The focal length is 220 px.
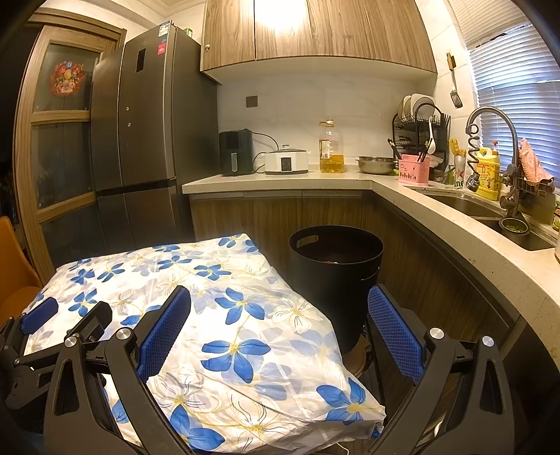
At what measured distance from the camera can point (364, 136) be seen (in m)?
1.388

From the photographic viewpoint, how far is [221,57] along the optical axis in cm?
100.6

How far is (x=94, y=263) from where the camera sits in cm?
53.2

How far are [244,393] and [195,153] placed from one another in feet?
4.184

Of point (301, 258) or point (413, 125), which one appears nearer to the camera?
point (301, 258)

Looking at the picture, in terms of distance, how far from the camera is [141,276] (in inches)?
18.69

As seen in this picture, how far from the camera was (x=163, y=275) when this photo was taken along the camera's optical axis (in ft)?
1.600

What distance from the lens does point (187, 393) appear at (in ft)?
0.717

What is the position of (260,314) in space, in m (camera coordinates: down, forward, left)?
(0.157, 0.376, 0.034)

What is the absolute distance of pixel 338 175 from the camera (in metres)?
1.117

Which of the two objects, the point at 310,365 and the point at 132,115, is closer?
the point at 310,365

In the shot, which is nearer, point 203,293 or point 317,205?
point 203,293

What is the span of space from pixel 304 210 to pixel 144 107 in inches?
39.96

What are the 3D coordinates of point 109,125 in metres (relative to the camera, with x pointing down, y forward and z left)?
(-0.624, 0.892, 1.022)

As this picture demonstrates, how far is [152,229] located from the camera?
3.511 ft

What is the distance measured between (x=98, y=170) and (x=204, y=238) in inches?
34.99

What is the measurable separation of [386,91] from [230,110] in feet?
3.949
